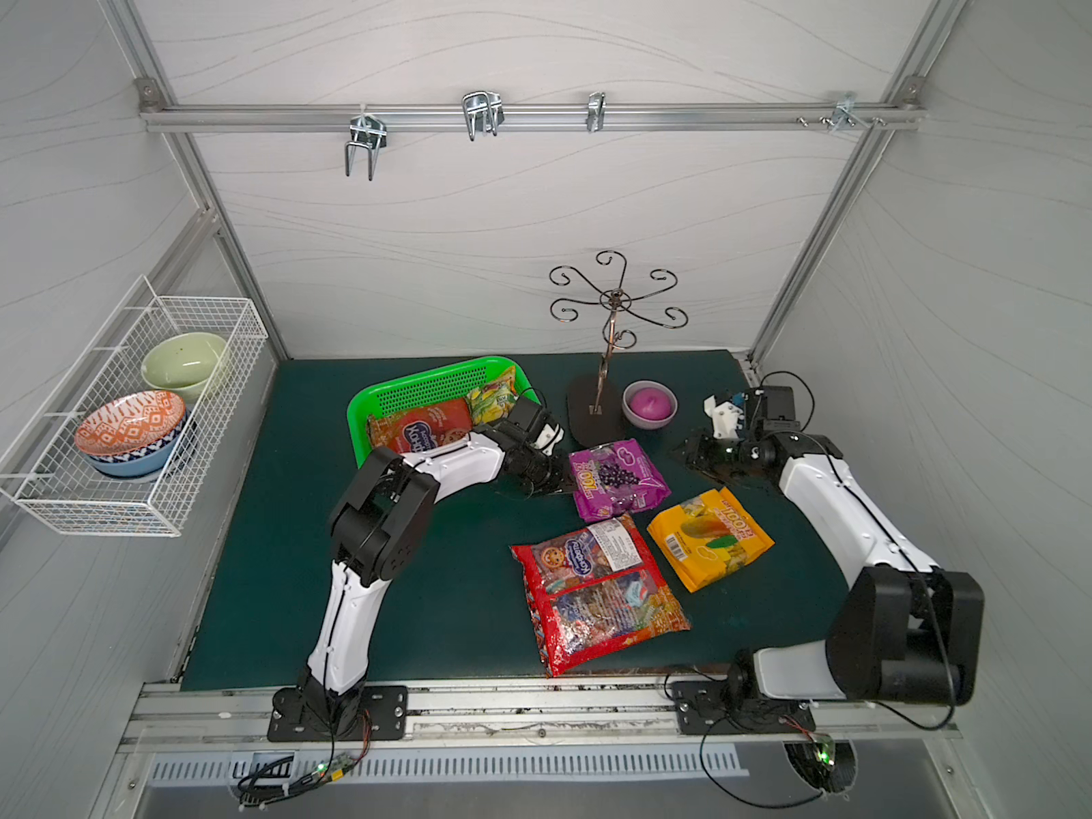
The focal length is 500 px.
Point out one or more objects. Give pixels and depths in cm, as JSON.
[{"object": "purple snack bag", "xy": [615, 480], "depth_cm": 95.8}, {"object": "red cookie bag", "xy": [402, 430], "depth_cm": 102.1}, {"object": "green plastic basket", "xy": [452, 383], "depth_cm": 110.8}, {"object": "large red candy bag", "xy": [594, 592], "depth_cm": 82.7}, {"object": "blue bowl", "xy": [151, 458], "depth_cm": 58.3}, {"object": "orange patterned bowl", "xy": [130, 421], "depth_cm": 65.0}]
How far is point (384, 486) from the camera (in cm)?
59.6
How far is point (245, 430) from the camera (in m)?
1.099
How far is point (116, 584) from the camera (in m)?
0.722
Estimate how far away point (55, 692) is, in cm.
62.6
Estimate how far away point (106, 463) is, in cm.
57.6
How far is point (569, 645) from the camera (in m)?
0.787
